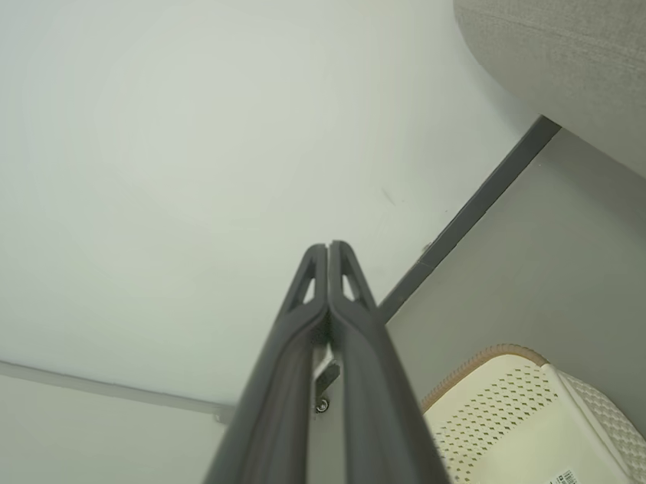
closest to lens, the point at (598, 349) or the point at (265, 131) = the point at (598, 349)
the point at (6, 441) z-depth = 71.3 cm
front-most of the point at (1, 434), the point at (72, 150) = the point at (72, 150)
